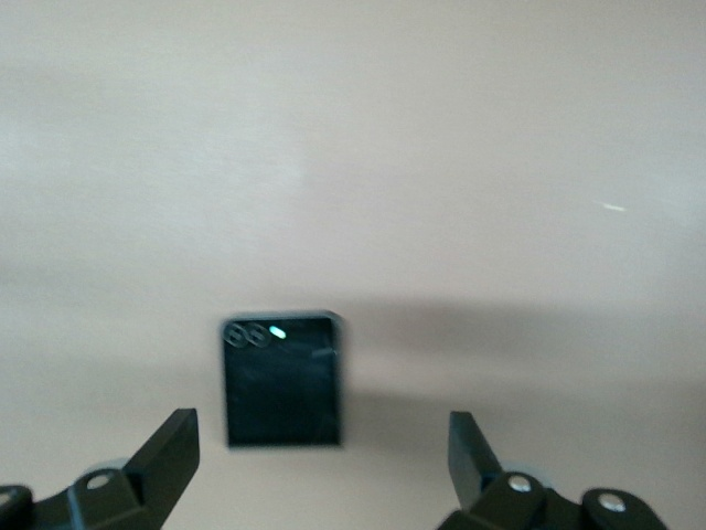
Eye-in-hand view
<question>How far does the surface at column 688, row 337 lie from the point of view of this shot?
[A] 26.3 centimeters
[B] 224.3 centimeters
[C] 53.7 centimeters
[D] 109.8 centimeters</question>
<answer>A</answer>
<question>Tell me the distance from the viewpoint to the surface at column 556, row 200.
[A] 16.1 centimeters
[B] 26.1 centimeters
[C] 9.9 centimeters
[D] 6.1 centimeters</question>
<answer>B</answer>
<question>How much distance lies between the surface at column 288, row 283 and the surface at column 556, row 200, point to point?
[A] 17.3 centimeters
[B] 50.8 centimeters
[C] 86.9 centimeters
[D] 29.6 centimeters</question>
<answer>A</answer>
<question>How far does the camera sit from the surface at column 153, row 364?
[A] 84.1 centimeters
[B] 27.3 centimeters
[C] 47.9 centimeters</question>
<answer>B</answer>
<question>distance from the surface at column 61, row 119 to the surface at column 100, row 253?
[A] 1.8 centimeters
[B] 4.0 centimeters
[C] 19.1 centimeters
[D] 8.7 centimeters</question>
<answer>D</answer>
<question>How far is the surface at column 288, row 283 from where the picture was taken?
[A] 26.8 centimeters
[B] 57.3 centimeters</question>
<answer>A</answer>
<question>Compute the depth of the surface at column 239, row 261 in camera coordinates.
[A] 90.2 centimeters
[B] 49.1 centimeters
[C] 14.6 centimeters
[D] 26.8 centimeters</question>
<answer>D</answer>
